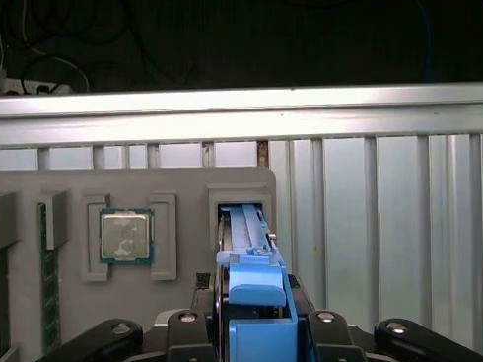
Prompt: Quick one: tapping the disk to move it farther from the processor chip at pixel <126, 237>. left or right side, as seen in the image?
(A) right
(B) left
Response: (B) left

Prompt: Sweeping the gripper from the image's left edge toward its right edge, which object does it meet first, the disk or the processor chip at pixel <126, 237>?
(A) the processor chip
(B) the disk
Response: (A) the processor chip

